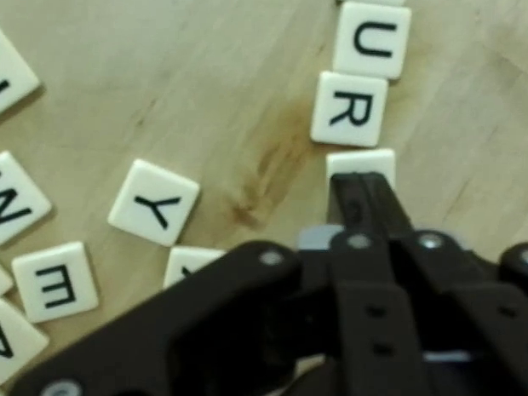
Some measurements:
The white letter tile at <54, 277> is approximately two centimetres in width.
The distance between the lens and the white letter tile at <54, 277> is sixteen centimetres.
